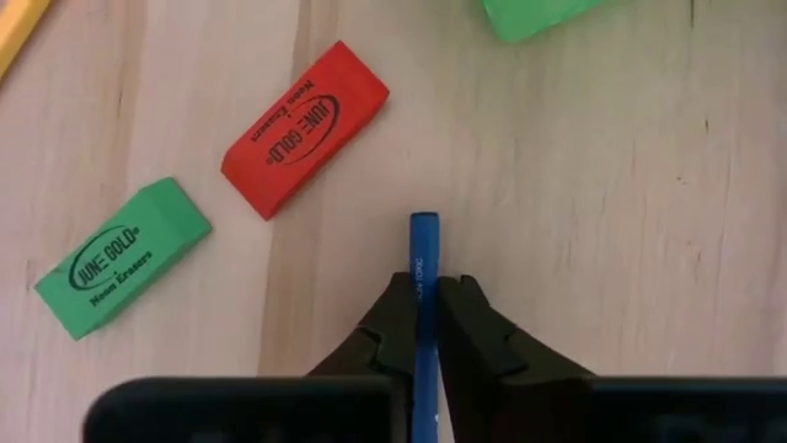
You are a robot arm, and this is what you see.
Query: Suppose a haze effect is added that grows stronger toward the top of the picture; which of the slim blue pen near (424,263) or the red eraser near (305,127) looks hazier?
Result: The red eraser
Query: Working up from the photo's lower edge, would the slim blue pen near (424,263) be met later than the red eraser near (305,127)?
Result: No
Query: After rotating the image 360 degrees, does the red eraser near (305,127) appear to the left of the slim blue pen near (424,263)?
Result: Yes
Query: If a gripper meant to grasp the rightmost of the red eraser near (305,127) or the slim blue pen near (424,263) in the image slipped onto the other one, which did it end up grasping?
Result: The red eraser
